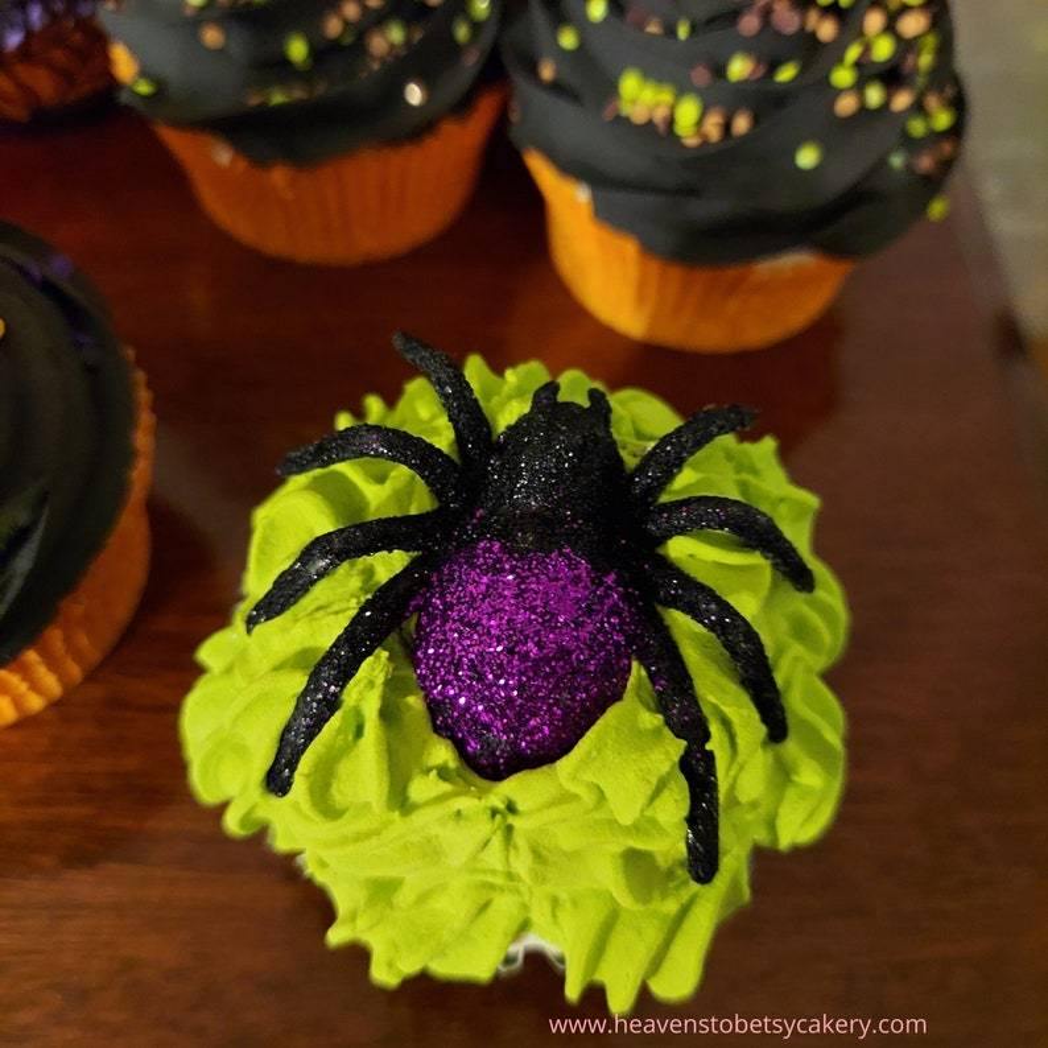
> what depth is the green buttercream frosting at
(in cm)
20.9
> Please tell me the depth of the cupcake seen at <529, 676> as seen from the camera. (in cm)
20.8
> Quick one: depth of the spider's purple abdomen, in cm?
20.8
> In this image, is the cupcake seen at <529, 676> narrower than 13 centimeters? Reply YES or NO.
YES
